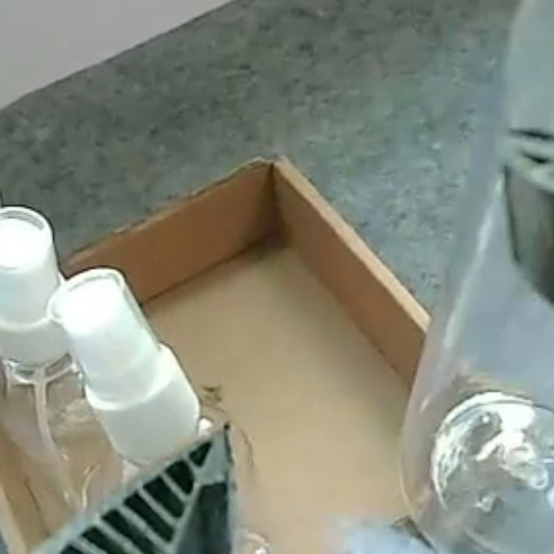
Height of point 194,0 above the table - 2.8 cm.
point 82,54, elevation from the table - 2.7 cm.
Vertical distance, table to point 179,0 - 3.1 cm.
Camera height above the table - 28.9 cm.
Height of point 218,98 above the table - 0.0 cm.
